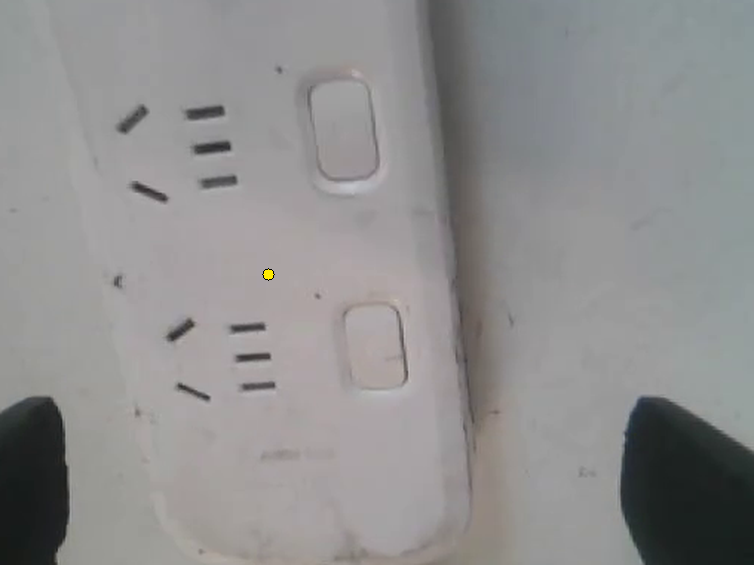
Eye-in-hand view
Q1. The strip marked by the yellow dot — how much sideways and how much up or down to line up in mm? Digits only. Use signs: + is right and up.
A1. [-15, 20]

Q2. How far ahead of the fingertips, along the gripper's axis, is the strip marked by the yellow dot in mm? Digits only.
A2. 26

